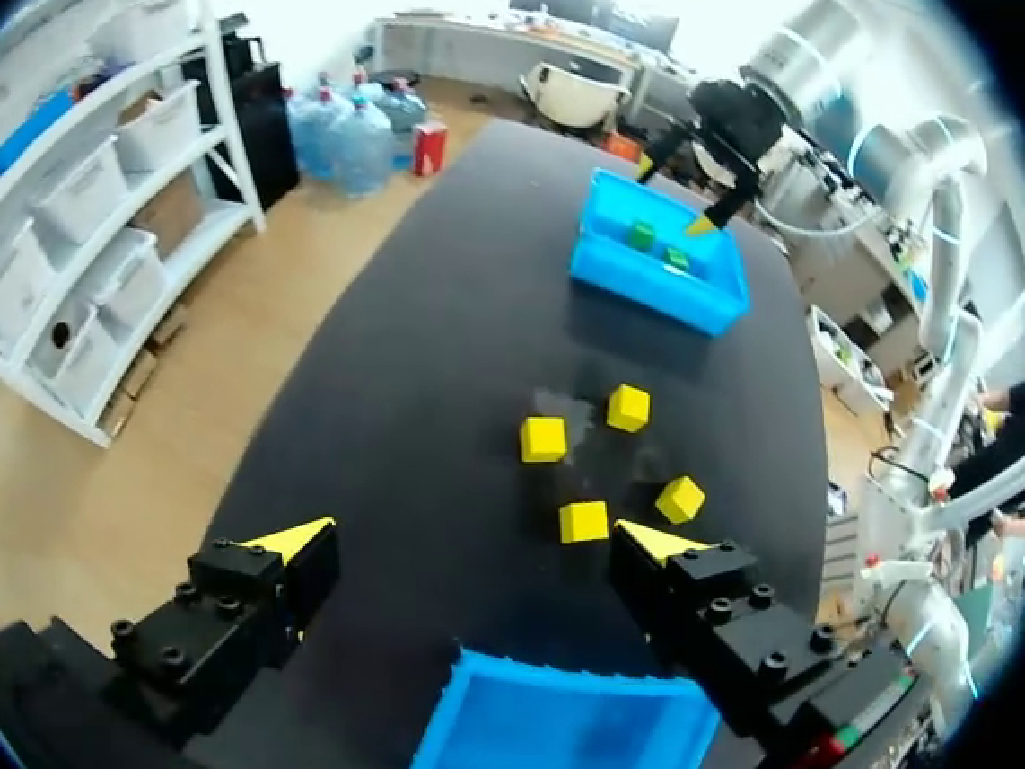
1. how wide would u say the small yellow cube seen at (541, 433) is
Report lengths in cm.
Approximately 3.7 cm
